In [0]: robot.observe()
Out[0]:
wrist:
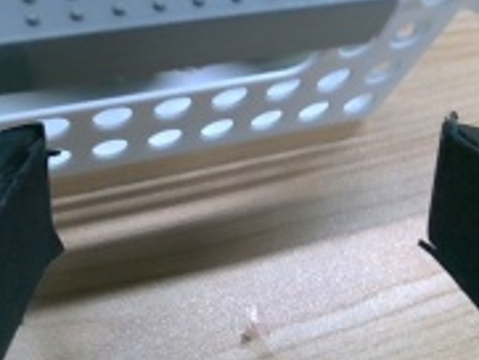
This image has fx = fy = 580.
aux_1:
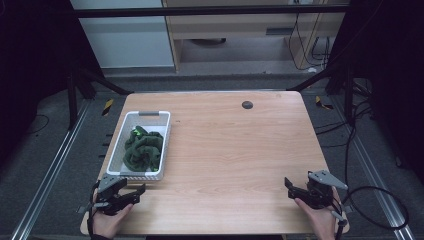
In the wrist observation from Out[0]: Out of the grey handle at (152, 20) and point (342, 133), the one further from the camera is point (342, 133).
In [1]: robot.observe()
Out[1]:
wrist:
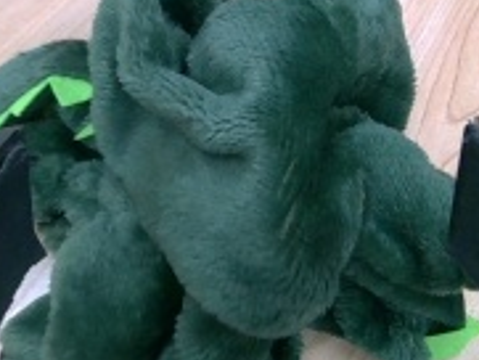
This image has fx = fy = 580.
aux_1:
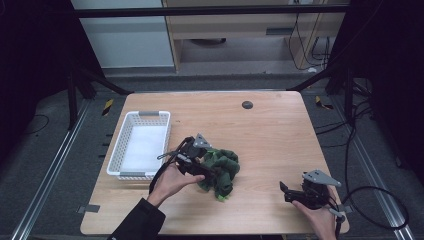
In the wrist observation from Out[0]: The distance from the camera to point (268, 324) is fourteen centimetres.
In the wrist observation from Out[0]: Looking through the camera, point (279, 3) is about nine centimetres away.
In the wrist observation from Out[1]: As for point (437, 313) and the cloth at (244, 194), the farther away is point (437, 313).
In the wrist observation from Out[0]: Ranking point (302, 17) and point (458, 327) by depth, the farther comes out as point (458, 327).
